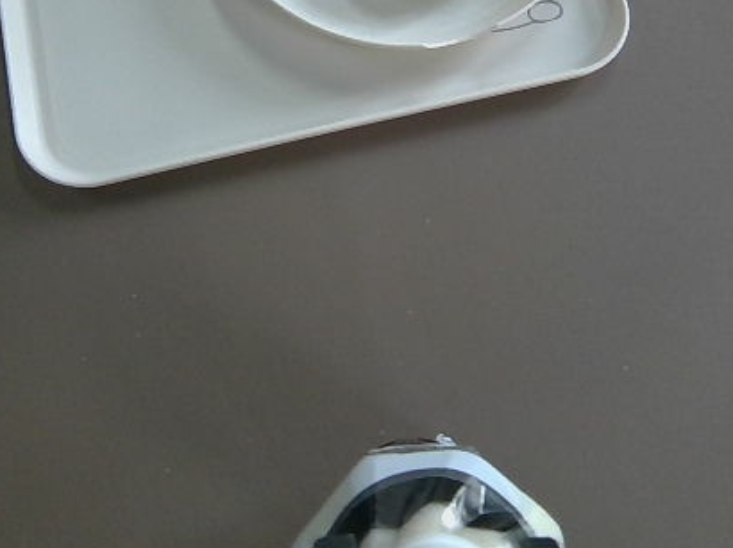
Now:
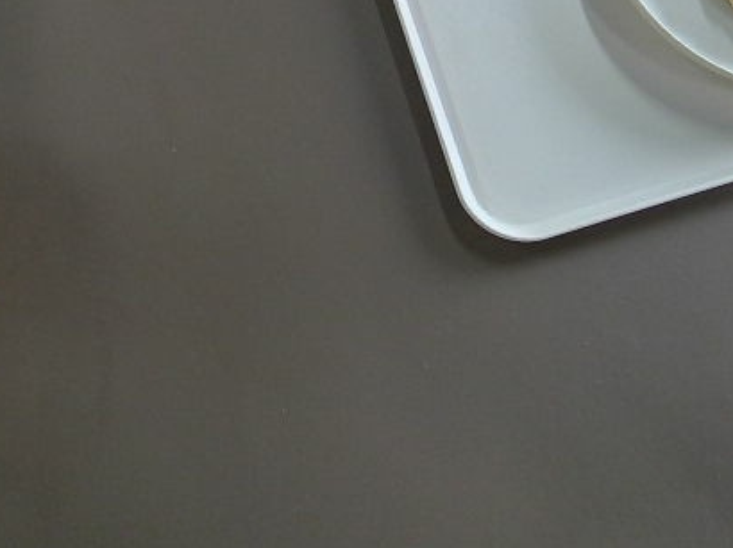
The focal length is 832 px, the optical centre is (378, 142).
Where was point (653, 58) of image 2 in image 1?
[263, 9]
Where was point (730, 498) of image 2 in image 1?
[260, 463]
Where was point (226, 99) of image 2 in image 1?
out of view
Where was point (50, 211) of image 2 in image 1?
out of view
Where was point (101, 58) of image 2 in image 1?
out of view
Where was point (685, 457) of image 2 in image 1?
[220, 418]
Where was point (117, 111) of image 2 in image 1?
out of view
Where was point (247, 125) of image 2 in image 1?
out of view
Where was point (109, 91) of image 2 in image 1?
out of view
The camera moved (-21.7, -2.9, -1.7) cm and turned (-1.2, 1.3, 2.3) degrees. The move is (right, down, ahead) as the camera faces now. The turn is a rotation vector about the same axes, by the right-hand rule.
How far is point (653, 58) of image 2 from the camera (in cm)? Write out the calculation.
In image 1: (263, 9)
Lens distortion: small
Without the rotation = (263, 9) rotated by (1.2, -1.3, -2.3) degrees = (238, -4)
Parallax in x = 238 - 653 = -415 px
Pixels from centre = 238 - 378 = -140 px
Depth = (focal length × move right - pixels from centre × move ahead) / parallax = (832 × (-21.7) - (-140) × (-1.7)) / (-415) = (-18054.4 - 238) / (-415) = -18292.4 / (-415) = 44.1 cm
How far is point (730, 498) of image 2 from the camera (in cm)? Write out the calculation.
In image 1: (260, 463)
Lens distortion: small
Without the rotation = (260, 463) rotated by (1.2, -1.3, -2.3) degrees = (254, 449)
Parallax in x = 254 - 730 = -476 px
Pixels from centre = 254 - 378 = -124 px
Depth = (focal length × move right - pixels from centre × move ahead) / parallax = (832 × (-21.7) - (-124) × (-1.7)) / (-476) = (-18054.4 - 210.8) / (-476) = -18265.2 / (-476) = 38.4 cm
